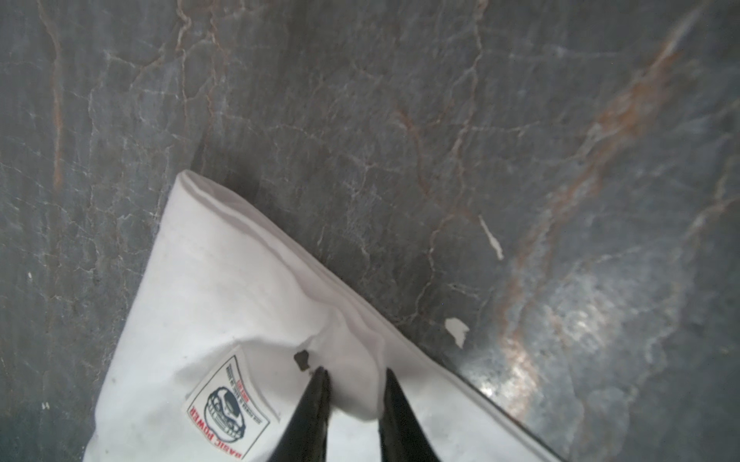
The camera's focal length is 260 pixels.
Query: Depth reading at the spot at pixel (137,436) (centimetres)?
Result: 14.6
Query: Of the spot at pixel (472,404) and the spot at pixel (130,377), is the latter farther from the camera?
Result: Yes
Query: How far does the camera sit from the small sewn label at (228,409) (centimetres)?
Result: 12.1
